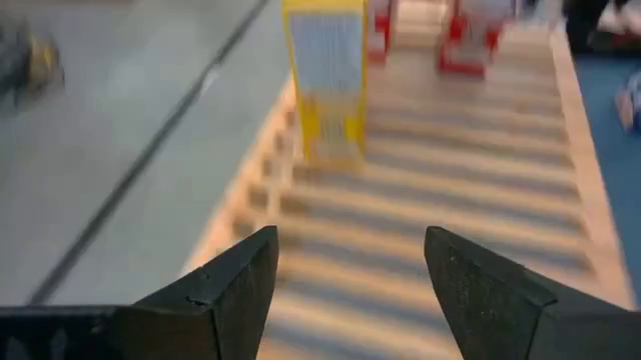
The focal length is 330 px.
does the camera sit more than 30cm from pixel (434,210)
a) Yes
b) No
b
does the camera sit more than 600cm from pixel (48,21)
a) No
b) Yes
a
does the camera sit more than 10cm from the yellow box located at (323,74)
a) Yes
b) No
a
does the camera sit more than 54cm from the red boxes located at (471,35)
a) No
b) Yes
a
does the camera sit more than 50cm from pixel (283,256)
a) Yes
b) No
b
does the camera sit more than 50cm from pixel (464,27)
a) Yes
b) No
b
